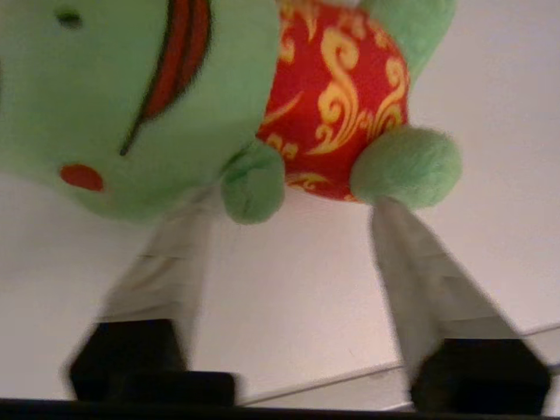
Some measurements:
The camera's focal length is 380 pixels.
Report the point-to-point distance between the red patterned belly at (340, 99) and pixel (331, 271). 8.1 centimeters
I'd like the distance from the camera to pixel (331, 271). 17.8 centimeters
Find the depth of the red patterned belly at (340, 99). 13.3 centimeters
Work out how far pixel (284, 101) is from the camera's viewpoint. 12.7 centimeters
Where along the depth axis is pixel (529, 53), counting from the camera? 22.3 centimeters
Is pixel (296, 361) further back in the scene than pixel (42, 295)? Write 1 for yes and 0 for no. 1
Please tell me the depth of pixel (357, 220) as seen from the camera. 18.4 centimeters
